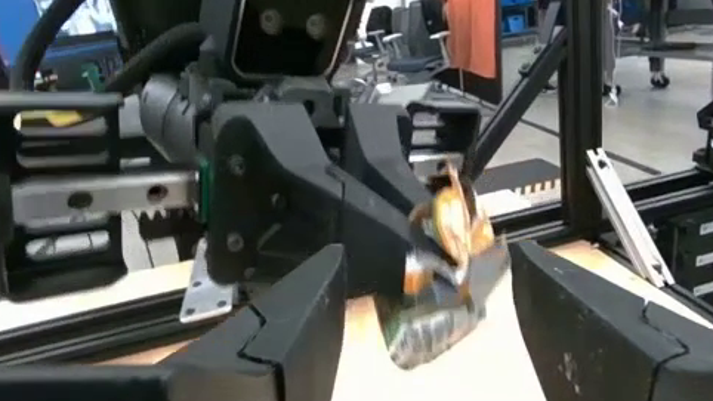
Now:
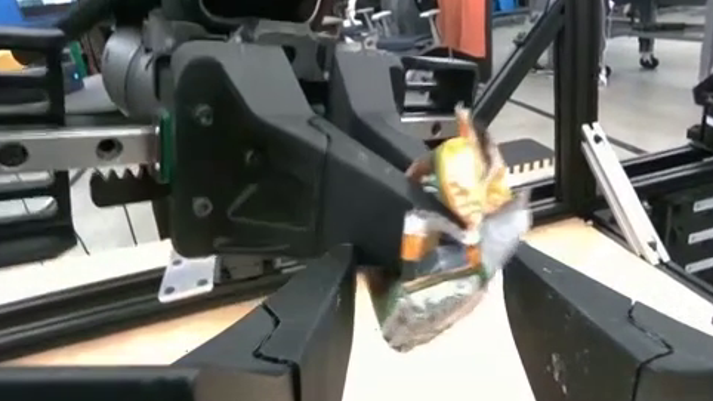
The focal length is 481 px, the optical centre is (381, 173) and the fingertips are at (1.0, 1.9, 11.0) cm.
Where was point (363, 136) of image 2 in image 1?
[373, 182]
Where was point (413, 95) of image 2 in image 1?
[420, 134]
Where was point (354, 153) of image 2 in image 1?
[365, 199]
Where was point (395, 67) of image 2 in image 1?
[402, 115]
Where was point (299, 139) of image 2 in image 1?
[318, 187]
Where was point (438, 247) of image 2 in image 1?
[433, 282]
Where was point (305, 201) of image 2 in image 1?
[322, 240]
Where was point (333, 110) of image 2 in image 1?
[347, 157]
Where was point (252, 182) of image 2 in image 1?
[276, 222]
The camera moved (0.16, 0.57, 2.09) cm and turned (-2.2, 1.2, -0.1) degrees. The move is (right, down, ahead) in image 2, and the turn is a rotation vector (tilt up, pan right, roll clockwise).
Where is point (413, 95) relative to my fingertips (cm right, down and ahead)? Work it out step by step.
Same point in image 1: (420, 134)
Lens distortion: small
Corrected for the turn = (420, 134) rotated by (2.2, -1.2, 0.1) degrees = (410, 115)
Disparity in y = 115 − 95 = 20 px
Pixels from centre = 115 − 173 = -58 px
Depth = (focal length × move down − pixels from centre × move ahead) / disparity = (481 × 0.57 − (-58) × 2.09) / 20 = (274.17 − (-121.22)) / 20 = 395.39 / 20 = 19.8 cm
Right of the camera = (x − centre x) × depth / focal length = (413 − 381) × 19.8 / 481 = 1.3 cm
Down from the camera = (y − centre y) × depth / focal length = (95 − 173) × 19.8 / 481 = -3.2 cm
From the fingertips = (right, down, depth) − fingertips = (1.3, -3.2, 19.8) − (1.0, 1.9, 11.0) = (0.3, -5.1, 8.8) cm
Between the fingers? no
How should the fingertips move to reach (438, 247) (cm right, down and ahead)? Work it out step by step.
Same point in image 1: (433, 282)
Lens distortion: too large to triangulate
Depth by eye ≈ 10.0 cm
Right of the camera = (x − centre x) × depth / focal length = (438 − 381) × 10.0 / 481 = 1.2 cm
Down from the camera = (y − centre y) × depth / focal length = (247 − 173) × 10.0 / 481 = 1.5 cm
From the fingertips = (right, down, depth) − fingertips = (1.2, 1.5, 10.0) − (1.0, 1.9, 11.0) = (0.2, -0.4, -1.0) cm
Between the fingers? yes
